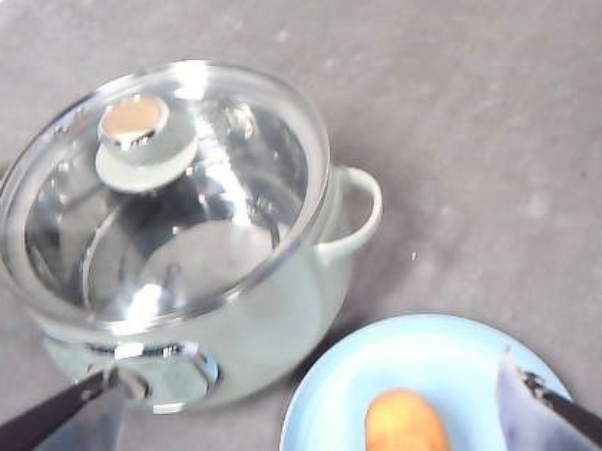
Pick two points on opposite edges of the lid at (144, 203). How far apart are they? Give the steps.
Actual size ≈ 23.5 cm
Edge pixels: (8, 271), (319, 116)
Size in the image = √((319 − 8)² + (271 − 116)²) = 347 px
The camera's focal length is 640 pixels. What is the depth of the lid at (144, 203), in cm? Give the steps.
Distance = focal length × actual size / size in the image = 640 × 23.5 / 347 = 43.3 cm
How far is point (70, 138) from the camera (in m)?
0.483
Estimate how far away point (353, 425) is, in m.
0.462
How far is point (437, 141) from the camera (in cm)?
61.9
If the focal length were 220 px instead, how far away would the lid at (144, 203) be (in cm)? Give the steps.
Distance = focal length × actual size / size in the image = 220 × 23.5 / 347 = 14.9 cm
